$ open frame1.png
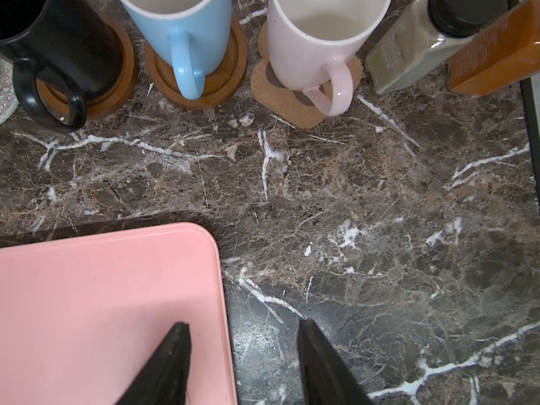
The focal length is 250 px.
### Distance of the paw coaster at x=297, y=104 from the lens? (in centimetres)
26 centimetres

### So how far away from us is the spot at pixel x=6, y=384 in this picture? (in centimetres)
24 centimetres

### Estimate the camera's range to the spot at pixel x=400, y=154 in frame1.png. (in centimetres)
28 centimetres

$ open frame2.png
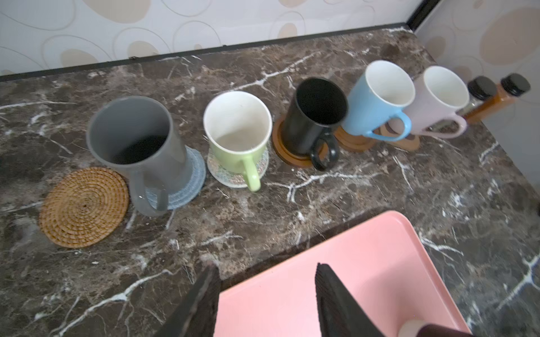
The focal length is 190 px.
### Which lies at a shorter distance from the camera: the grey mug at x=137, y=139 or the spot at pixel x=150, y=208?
the spot at pixel x=150, y=208

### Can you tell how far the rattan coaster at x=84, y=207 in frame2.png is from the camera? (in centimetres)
27 centimetres

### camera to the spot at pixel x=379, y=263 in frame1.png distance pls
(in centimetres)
28 centimetres

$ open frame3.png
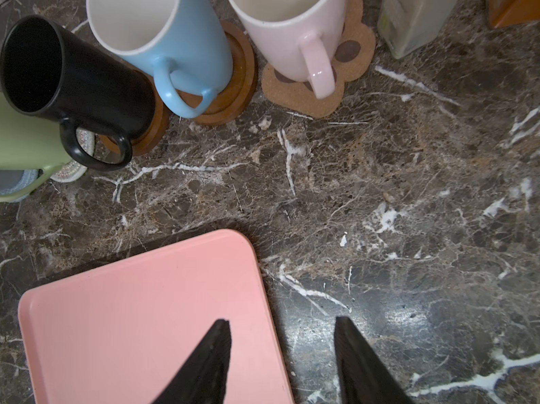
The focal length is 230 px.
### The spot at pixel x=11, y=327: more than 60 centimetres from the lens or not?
no

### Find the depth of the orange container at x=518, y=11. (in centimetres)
17 centimetres

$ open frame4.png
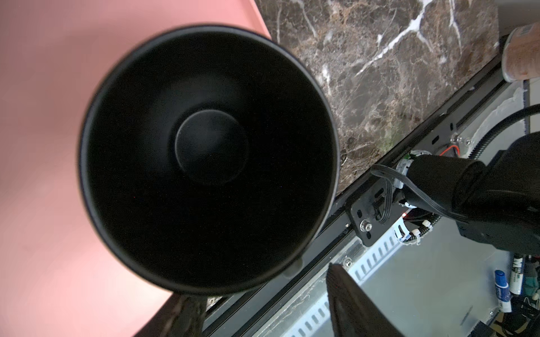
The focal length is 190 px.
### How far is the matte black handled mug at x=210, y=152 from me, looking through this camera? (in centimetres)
15 centimetres

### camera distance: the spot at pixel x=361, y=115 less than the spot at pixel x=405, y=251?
yes

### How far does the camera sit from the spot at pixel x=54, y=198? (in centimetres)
13 centimetres

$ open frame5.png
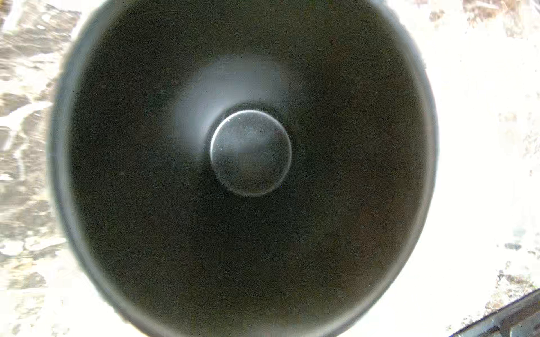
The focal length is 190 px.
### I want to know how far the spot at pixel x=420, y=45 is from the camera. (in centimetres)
24 centimetres

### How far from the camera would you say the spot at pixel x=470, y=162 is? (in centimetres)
24 centimetres

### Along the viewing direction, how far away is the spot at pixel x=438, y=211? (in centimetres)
23 centimetres

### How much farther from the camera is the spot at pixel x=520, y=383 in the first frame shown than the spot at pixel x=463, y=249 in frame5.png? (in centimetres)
6 centimetres

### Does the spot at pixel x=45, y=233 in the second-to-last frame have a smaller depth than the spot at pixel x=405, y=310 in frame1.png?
yes

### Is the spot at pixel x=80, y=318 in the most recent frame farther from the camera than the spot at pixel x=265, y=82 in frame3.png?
no

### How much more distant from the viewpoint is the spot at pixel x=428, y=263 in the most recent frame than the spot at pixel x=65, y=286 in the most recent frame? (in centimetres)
6 centimetres

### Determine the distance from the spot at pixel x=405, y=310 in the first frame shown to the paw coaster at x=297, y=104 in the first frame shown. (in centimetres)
23 centimetres

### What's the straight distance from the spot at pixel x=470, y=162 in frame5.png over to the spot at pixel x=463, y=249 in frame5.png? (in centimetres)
10 centimetres

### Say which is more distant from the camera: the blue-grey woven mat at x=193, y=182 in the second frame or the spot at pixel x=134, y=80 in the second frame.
the spot at pixel x=134, y=80 in the second frame

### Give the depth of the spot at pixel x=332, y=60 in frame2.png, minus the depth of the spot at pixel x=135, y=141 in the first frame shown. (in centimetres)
20 centimetres

